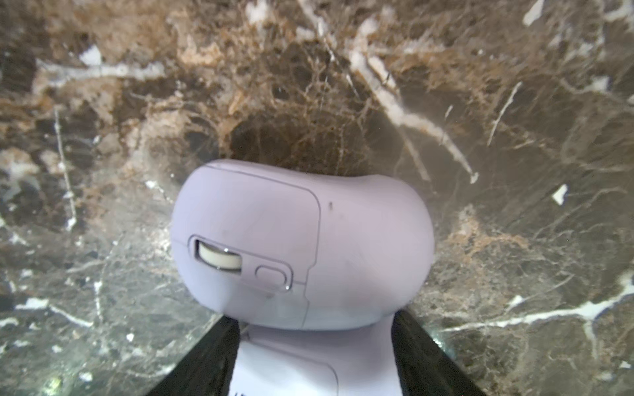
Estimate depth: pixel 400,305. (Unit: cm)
8.5 centimeters
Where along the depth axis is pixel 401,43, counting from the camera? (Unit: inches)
3.5 inches
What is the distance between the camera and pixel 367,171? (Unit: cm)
10.2 centimeters
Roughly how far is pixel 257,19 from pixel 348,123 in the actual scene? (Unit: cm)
5.0 centimeters
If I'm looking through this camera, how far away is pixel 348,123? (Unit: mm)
96 millimeters
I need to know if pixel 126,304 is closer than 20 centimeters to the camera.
yes
